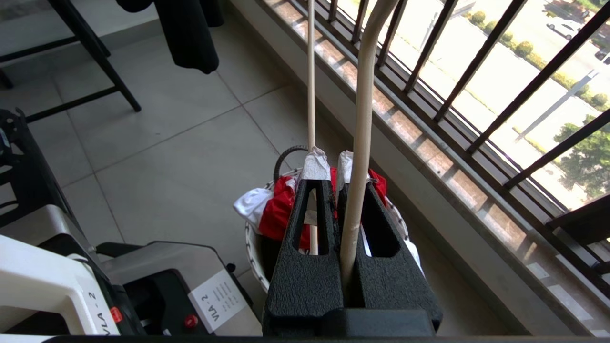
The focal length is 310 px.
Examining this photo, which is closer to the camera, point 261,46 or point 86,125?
point 86,125

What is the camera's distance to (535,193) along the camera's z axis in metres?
0.785

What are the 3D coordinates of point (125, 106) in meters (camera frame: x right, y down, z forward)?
(-0.746, -0.269, 1.264)

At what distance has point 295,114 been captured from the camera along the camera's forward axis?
4.209 ft

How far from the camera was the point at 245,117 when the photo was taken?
126.3 cm

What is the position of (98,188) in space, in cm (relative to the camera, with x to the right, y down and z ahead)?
(-73.4, 5.9, 108.0)

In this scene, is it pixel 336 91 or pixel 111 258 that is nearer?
pixel 111 258

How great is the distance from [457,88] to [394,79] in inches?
8.44

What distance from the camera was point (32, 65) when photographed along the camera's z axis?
1337 mm

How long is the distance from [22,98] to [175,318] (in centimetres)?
123.1

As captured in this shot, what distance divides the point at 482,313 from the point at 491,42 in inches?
30.78

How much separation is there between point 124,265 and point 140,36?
116.0 cm

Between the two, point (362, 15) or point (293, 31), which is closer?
point (362, 15)

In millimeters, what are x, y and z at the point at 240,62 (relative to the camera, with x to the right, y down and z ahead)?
(-304, -498, 1409)

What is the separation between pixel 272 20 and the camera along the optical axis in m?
1.209

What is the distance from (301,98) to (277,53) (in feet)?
0.744

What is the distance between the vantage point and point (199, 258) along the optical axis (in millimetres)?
733

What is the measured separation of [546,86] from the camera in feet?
2.094

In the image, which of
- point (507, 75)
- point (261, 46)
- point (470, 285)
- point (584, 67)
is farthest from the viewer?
point (261, 46)

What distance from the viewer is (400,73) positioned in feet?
3.138

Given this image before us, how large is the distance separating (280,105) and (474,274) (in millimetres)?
932

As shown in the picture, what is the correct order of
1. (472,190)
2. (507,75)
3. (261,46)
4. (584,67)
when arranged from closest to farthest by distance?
(584,67) → (507,75) → (472,190) → (261,46)

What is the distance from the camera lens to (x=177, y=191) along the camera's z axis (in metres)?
1.089
